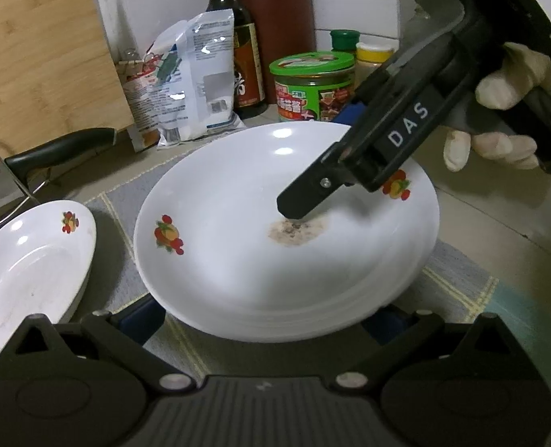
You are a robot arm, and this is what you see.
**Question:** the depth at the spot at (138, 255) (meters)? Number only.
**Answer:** 0.138

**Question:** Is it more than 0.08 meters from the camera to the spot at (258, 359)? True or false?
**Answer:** True

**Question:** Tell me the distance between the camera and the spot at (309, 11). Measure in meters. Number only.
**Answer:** 0.363

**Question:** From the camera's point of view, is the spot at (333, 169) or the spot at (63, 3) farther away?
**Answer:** spot at (63, 3)

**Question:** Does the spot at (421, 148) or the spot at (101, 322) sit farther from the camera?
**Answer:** spot at (421, 148)

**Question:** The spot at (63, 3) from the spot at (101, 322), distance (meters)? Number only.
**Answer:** 0.366

